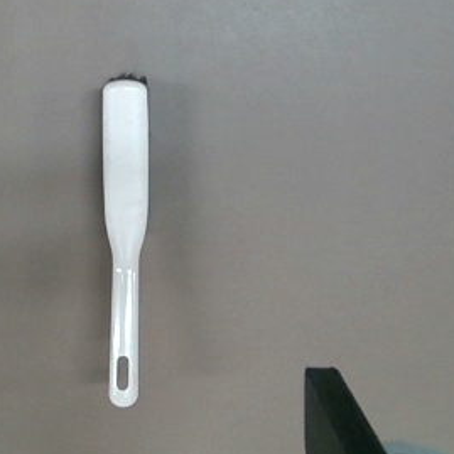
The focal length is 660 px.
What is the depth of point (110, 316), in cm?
62.7
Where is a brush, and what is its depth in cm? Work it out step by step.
Location: (125, 191)
Opposite edges: (125, 80), (125, 407)
Span in the image = 407 − 80 = 327 px
True span ≈ 27.5 cm
Distance = focal length × true span / span in the image = 660 × 27.5 / 327 = 55.5 cm
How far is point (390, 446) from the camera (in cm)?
63.0
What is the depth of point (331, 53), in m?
0.593
